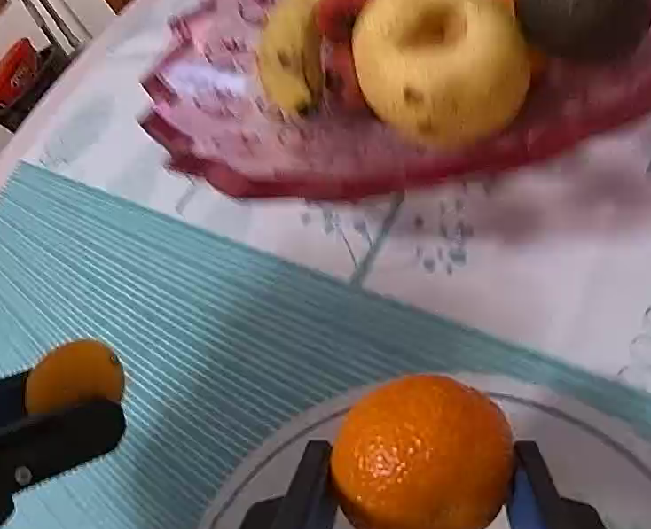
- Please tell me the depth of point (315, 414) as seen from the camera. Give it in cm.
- 20.0 cm.
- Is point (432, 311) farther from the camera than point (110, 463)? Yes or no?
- No.
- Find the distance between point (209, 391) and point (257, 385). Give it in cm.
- 2.5 cm.
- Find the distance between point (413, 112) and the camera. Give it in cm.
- 18.9 cm.
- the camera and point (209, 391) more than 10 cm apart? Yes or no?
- Yes.
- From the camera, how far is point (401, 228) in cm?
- 22.7 cm.
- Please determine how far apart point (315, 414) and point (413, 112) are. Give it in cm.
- 11.8 cm.
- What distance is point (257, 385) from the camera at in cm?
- 21.8 cm.
